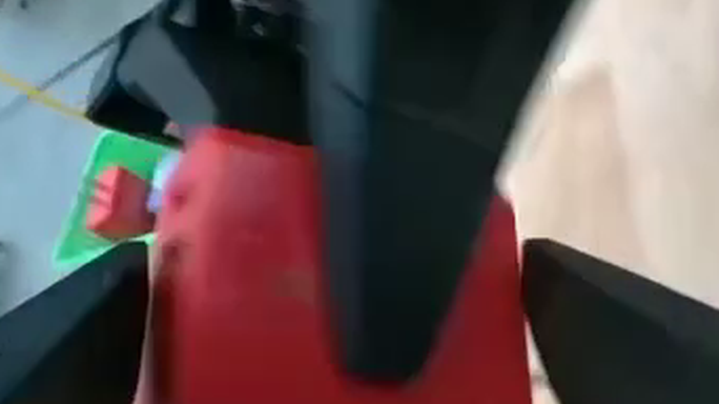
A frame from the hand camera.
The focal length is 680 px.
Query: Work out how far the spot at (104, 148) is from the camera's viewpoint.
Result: 0.487 m
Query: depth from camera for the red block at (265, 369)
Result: 0.096 m
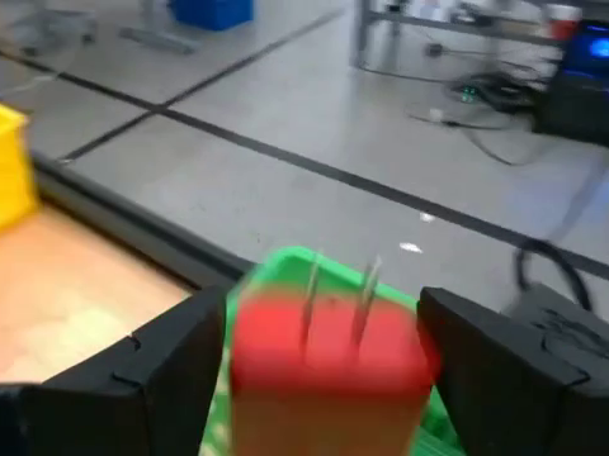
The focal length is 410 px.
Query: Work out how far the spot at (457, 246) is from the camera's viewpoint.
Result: 1.378 m
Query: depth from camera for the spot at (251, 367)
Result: 0.084 m
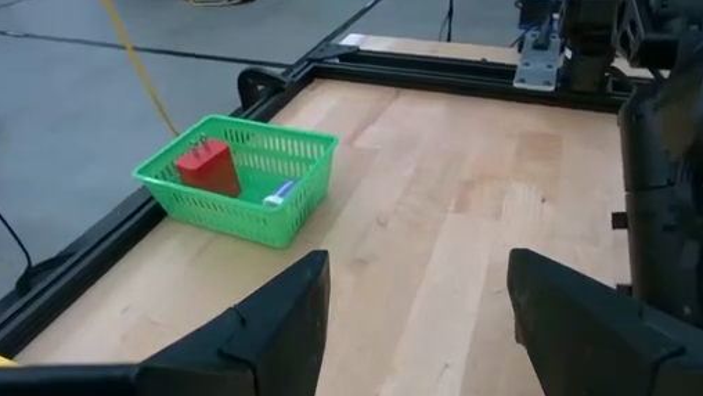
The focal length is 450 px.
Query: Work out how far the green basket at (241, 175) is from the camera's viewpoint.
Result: 0.481 m
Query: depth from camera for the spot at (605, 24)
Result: 0.466 m
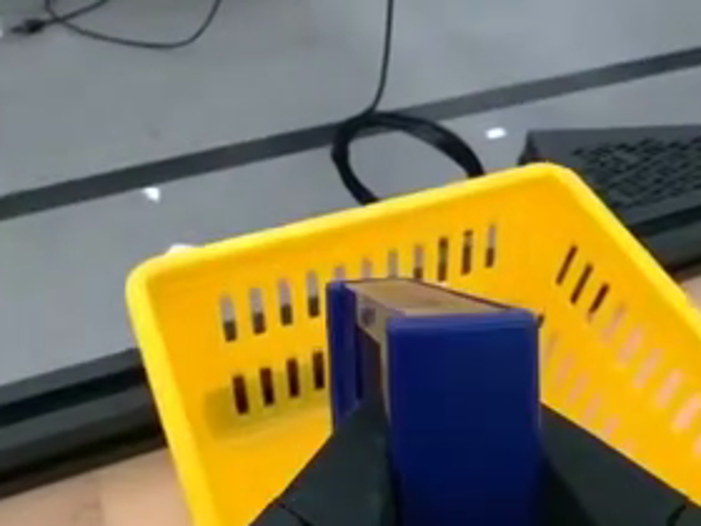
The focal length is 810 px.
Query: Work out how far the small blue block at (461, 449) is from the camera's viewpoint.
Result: 0.083 m
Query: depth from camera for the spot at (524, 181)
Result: 0.204 m
